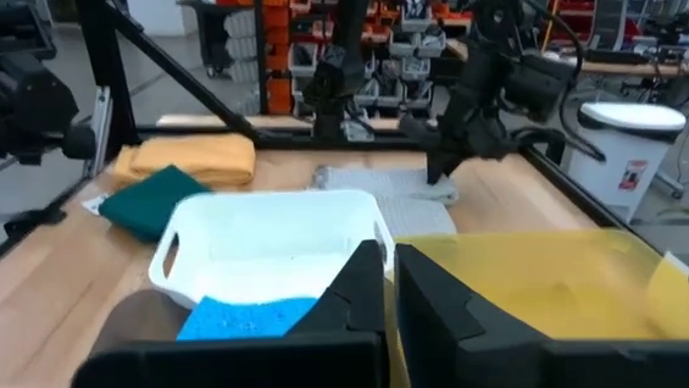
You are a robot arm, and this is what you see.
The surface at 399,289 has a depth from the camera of 9.0 cm.
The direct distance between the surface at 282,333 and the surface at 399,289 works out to 19.2 cm.
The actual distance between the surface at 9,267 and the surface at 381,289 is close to 50.2 cm.
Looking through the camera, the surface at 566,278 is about 40.2 cm away.
